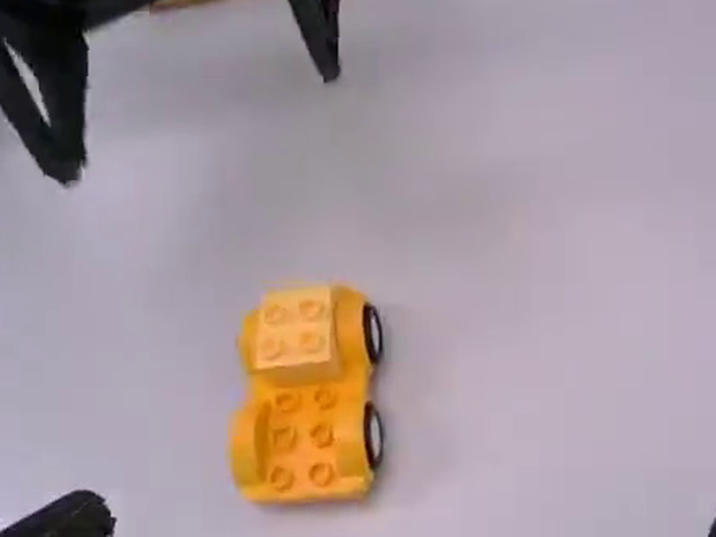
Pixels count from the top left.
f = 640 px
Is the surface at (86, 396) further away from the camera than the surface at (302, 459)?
yep
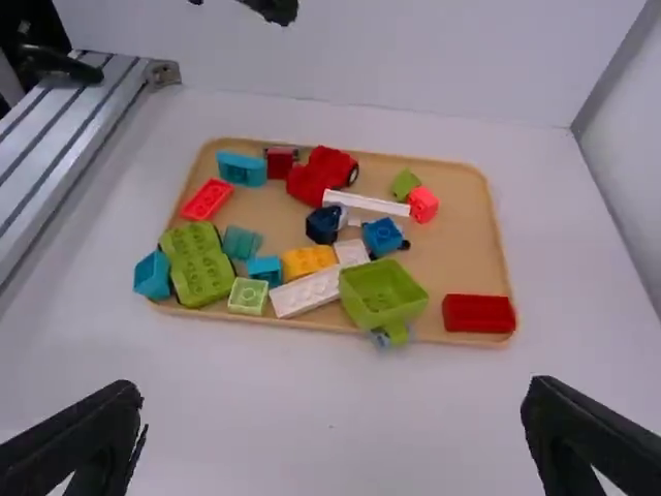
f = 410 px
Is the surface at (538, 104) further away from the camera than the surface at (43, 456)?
yep
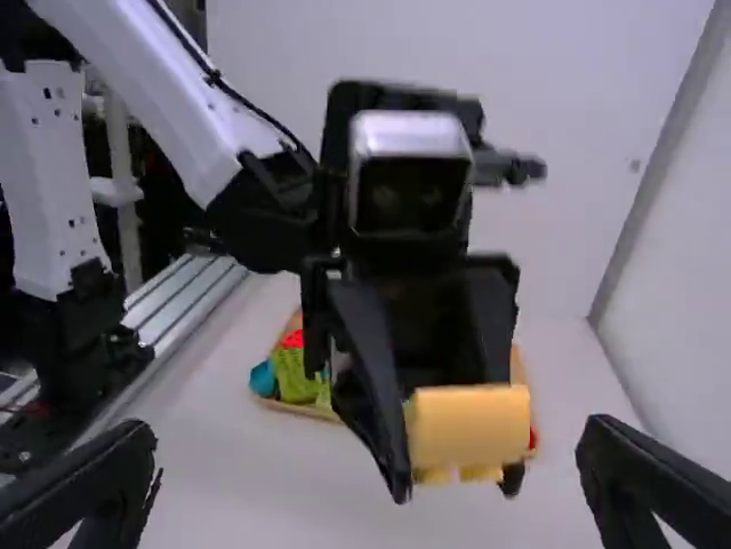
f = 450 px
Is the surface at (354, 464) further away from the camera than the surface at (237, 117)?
yep
